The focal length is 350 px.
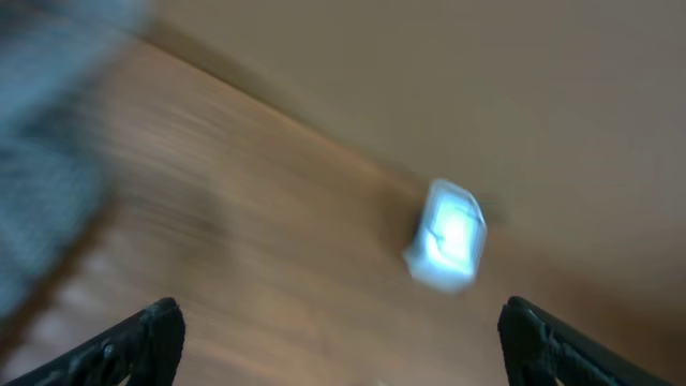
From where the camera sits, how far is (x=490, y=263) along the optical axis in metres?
0.63

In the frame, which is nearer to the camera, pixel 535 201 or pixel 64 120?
pixel 64 120

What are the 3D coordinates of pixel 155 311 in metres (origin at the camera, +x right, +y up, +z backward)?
(-0.046, -0.028, -0.083)

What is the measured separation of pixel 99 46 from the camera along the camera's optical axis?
51.1 centimetres

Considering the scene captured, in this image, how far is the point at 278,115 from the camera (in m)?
0.59

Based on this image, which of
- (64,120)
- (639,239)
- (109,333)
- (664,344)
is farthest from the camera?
(664,344)

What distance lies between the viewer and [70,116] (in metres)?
0.45

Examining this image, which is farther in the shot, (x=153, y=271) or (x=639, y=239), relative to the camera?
(x=639, y=239)

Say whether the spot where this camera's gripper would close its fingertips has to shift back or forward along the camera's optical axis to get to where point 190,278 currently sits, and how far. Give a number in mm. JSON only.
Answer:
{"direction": "forward", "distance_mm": 320}

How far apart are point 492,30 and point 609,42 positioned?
0.13m

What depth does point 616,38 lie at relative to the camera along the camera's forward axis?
0.38 metres

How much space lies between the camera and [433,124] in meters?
0.54

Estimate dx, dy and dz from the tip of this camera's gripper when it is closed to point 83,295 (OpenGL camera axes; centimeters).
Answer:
(-27.6, -7.4, -26.9)

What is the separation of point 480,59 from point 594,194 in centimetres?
31.9

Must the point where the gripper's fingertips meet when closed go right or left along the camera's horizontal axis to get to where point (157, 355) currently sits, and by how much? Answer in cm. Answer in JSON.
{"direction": "left", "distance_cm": 4.4}

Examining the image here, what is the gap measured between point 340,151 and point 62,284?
0.42 m

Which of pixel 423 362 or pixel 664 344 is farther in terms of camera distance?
pixel 664 344

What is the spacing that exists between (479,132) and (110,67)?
0.56 meters

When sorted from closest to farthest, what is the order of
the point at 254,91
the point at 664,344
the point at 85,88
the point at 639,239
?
the point at 85,88
the point at 254,91
the point at 639,239
the point at 664,344

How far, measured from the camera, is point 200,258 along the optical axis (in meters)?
0.43

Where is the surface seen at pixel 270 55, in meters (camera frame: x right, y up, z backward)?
(-0.109, 0.204, -0.512)

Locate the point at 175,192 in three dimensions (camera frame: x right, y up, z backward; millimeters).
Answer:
(-223, 2, -458)

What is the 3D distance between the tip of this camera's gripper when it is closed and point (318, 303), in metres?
0.39

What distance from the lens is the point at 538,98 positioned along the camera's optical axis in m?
0.46

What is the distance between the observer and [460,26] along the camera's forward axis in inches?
16.25

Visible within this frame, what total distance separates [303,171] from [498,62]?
31.5cm

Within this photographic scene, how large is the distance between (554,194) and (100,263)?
0.67m
